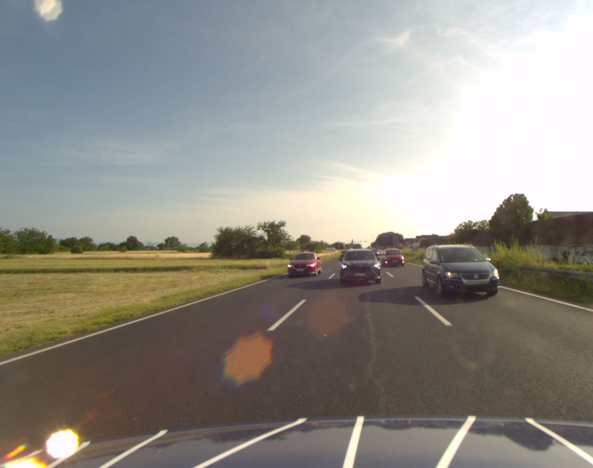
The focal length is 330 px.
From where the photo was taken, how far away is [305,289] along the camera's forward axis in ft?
48.1

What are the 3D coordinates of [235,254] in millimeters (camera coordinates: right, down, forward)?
(-12653, 4850, 77018)

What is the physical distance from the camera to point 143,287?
24.8m

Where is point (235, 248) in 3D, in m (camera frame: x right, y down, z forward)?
(-12.52, 3.37, 76.25)

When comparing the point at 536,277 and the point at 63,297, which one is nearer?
the point at 536,277

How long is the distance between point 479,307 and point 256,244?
224ft

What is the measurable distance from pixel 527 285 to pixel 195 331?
1113 cm

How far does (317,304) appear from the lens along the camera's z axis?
10329mm

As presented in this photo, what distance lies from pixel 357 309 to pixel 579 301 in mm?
6145

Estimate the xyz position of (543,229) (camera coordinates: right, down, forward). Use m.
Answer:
(38.74, -0.77, 45.36)

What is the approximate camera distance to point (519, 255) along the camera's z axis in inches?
508

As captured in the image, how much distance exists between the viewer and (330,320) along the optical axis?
780 cm

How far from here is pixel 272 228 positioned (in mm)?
72224

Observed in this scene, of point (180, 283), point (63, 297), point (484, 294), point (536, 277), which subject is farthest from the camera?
point (180, 283)

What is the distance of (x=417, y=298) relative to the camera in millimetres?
10112

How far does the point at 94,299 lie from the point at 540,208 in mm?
62949

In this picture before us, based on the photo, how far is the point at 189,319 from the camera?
9.20m

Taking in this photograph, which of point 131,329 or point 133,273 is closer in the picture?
point 131,329

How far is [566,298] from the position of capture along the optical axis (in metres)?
8.16

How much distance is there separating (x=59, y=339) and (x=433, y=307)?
27.8 ft

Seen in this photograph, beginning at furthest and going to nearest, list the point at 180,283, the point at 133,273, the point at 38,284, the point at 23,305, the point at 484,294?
the point at 133,273, the point at 38,284, the point at 180,283, the point at 23,305, the point at 484,294

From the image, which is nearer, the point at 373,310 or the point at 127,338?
the point at 127,338

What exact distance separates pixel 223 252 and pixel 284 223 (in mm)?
14754
